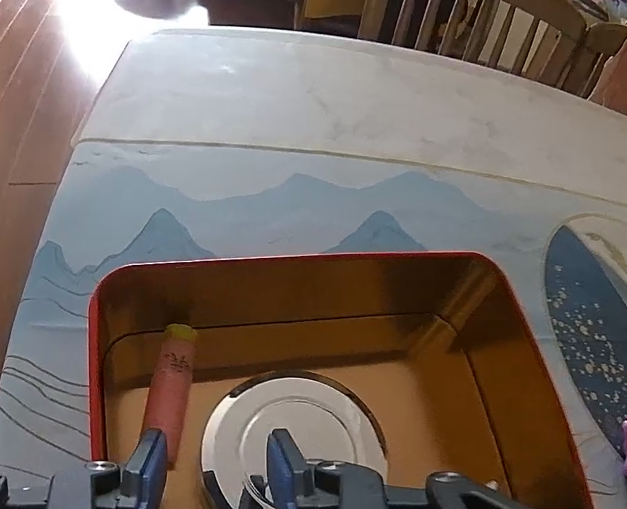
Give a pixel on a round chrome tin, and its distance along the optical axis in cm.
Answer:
(334,417), 20.0 cm

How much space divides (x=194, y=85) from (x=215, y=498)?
11.92 inches

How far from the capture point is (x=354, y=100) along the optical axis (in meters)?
0.41

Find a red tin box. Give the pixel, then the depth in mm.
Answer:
(491, 364), 239 mm

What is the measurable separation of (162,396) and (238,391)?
0.100 feet

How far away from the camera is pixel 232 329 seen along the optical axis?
0.24 m

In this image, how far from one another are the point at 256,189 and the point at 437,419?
170 millimetres

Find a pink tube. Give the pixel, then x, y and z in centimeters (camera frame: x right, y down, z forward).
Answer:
(171, 383), at (-5.7, 5.2, 19.9)

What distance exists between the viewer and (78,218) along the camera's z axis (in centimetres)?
27.1

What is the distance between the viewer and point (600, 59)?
0.93m

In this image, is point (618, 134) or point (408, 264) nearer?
point (408, 264)

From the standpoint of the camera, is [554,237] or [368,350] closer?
[368,350]

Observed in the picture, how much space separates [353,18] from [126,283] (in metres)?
1.89

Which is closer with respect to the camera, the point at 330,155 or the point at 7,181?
the point at 330,155

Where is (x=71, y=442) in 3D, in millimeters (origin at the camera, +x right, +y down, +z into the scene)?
(-102, 80, 194)

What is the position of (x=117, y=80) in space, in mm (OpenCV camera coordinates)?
(-143, -137, 362)

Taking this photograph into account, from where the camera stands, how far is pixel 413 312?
0.877 ft

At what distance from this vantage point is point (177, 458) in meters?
0.20

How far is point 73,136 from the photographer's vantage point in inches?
54.96

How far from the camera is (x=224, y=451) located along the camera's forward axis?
18.0 centimetres
